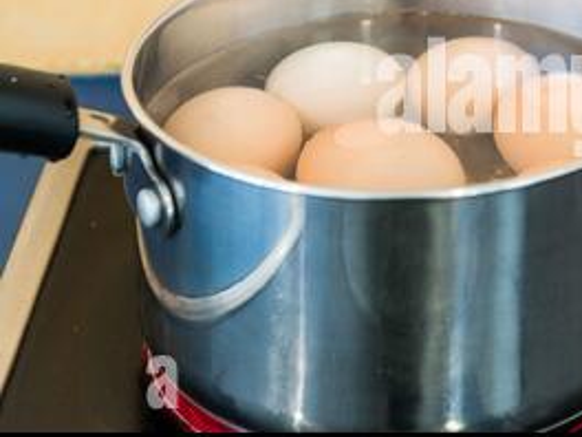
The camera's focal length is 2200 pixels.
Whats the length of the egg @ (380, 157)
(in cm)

5 cm

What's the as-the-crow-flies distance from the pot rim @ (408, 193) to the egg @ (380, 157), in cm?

7 cm

